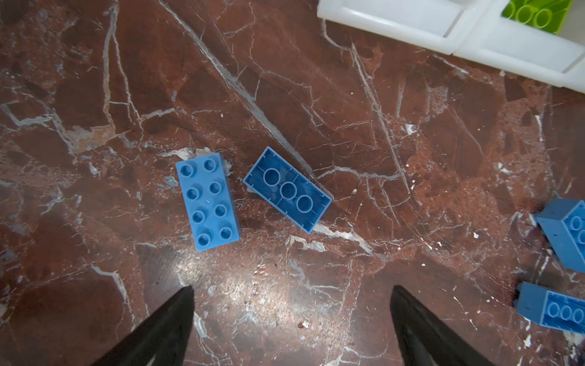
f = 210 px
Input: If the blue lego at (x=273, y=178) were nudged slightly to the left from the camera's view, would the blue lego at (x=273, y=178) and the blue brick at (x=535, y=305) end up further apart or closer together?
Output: further apart
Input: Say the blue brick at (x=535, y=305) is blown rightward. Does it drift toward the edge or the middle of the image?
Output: the edge
